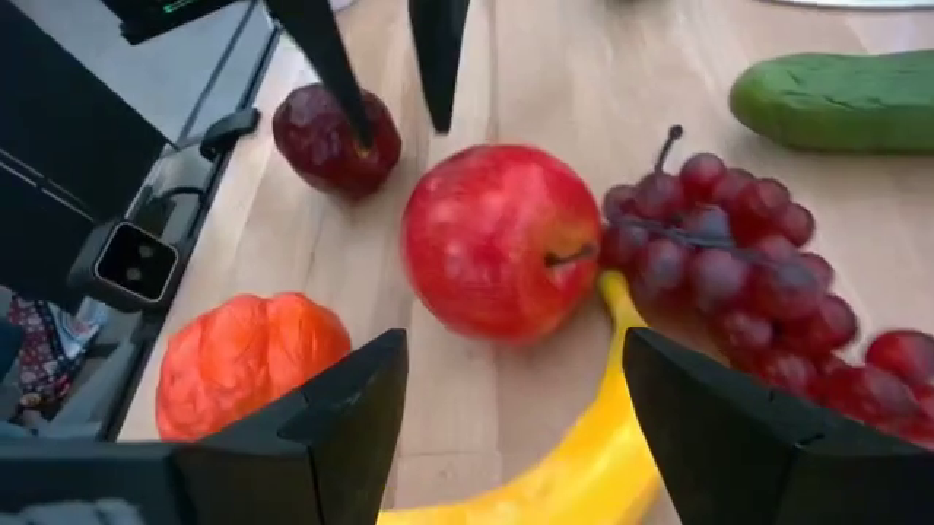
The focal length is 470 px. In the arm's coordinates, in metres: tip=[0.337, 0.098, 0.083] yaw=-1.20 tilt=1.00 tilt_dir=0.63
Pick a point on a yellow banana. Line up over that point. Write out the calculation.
Yellow banana: pixel (585, 467)
Spot straight below the gripper: (572, 421)
Gap right in the image ≈ 0.004 m
Gap up in the image ≈ -0.015 m
Image right, in the arm's axes = (cos(yaw), sin(yaw)) = (cos(-1.20), sin(-1.20)) = (0.362, -0.932)
Image up, in the arm's axes = (-sin(yaw), cos(yaw)) = (0.932, 0.362)
Move = gap right * image right + gap up * image up = 0.004 * (0.362, -0.932) + (-0.015) * (0.932, 0.362) = (-0.013, -0.009) m
Target = tip + move = (0.337, 0.098) + (-0.013, -0.009) = (0.324, 0.089) m
Distance to move = sqrt((-0.013)^2 + (-0.009)^2) = 0.016 m
Lined up to begin with (within 0.02 m)? 0.016 < 0.02, so yes
